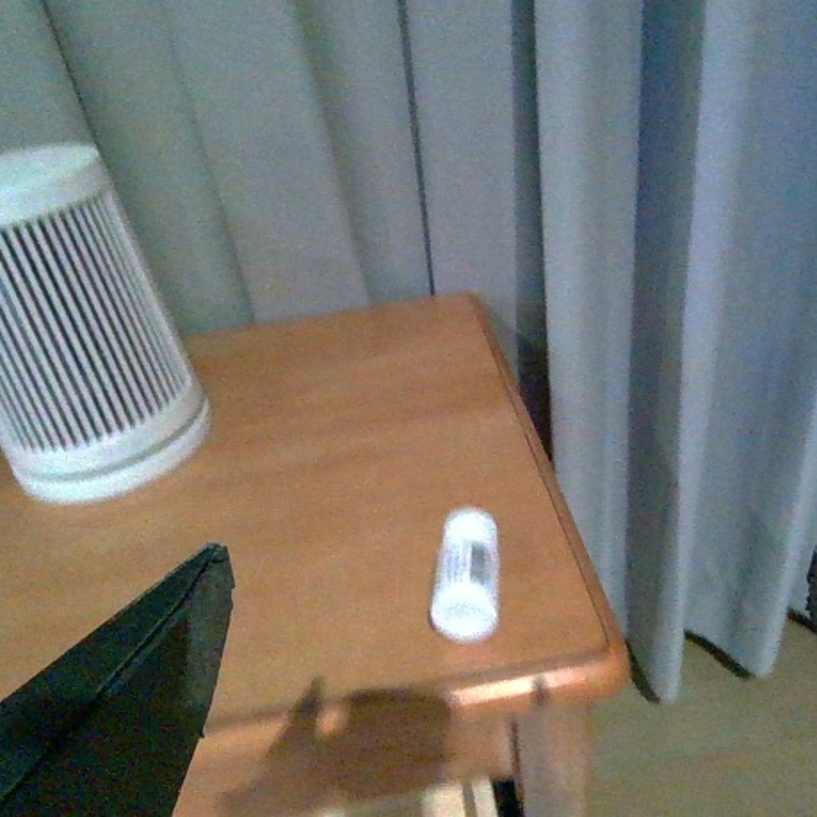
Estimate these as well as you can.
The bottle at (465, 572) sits 23 cm from the gripper's fingertips.
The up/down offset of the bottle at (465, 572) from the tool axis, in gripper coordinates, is 16 cm down.
